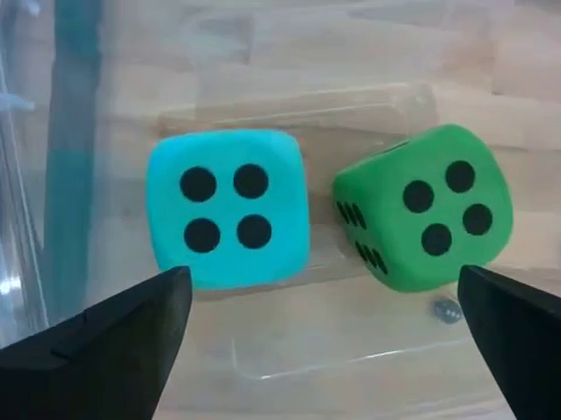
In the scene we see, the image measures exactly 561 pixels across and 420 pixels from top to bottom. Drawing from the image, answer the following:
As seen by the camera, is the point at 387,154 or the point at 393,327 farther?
the point at 393,327

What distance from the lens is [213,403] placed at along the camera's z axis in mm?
276

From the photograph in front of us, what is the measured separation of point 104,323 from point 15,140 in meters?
0.246

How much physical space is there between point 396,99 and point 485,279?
0.213 m

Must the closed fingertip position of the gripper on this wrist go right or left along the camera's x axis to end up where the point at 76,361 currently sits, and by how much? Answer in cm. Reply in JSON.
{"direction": "left", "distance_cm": 4.6}

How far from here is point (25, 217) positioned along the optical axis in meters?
0.261

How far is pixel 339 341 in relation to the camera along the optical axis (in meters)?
0.281

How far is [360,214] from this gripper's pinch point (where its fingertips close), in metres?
0.108

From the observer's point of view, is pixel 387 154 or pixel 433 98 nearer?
pixel 387 154

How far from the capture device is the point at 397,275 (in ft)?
0.660

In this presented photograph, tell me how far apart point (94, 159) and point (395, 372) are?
270 mm

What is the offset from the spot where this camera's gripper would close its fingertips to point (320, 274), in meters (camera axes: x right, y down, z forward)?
(0.016, 0.028, 0.169)

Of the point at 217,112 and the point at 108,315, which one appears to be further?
the point at 217,112

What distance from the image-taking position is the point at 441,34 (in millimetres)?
277

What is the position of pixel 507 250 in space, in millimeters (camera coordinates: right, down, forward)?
(178, 32, 289)

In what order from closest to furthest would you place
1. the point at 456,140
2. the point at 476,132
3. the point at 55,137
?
the point at 456,140, the point at 55,137, the point at 476,132

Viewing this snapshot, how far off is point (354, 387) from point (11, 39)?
34.3 cm

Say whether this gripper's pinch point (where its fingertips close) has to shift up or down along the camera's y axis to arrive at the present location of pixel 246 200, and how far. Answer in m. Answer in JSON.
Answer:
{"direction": "up", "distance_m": 0.025}

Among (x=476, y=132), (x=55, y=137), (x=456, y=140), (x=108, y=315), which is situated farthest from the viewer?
(x=476, y=132)

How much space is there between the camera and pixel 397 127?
278mm

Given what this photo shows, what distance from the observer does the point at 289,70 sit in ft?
0.888

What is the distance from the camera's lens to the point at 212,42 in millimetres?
266

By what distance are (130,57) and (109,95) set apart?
0.097 feet

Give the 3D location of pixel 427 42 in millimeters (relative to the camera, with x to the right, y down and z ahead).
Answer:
(109, -124, 276)

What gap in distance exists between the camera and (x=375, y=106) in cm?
27.6

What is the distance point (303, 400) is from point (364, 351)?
58 millimetres

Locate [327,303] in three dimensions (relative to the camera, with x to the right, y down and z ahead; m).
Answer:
(0.035, 0.070, 0.279)
